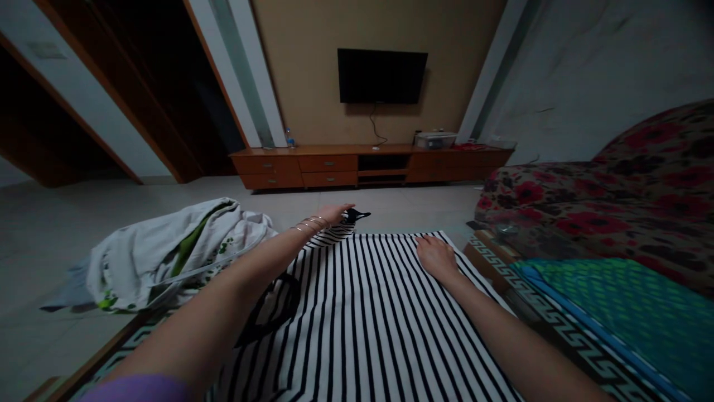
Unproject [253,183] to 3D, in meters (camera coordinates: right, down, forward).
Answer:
(-1.010, -0.296, 1.661)

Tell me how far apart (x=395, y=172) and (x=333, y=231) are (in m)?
1.350

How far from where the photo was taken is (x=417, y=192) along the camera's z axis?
1.916 metres

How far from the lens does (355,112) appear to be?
1668 mm

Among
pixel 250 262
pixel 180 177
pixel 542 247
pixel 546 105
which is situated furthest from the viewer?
pixel 180 177

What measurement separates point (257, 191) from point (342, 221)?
1.666m

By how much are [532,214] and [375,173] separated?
1.171 metres

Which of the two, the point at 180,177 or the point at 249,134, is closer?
the point at 249,134

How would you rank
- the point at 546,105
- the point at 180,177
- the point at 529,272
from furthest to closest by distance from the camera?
the point at 180,177, the point at 546,105, the point at 529,272

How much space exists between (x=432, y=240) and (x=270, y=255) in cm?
36.6

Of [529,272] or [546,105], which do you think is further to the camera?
[546,105]

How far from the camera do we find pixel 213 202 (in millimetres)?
471

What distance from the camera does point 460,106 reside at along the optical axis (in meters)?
1.782

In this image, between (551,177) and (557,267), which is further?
(551,177)

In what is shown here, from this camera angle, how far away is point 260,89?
1398 mm

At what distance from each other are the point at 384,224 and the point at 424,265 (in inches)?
57.22

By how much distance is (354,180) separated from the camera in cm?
170.4

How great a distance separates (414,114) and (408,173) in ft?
2.636

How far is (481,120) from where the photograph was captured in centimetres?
178.0

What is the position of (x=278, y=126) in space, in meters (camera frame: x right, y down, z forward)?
(-0.733, -0.963, 1.565)

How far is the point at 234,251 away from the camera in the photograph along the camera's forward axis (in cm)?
37.8

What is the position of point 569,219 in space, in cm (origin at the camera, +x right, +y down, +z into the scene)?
(78.7, 6.4, 64.9)

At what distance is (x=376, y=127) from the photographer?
1788 mm
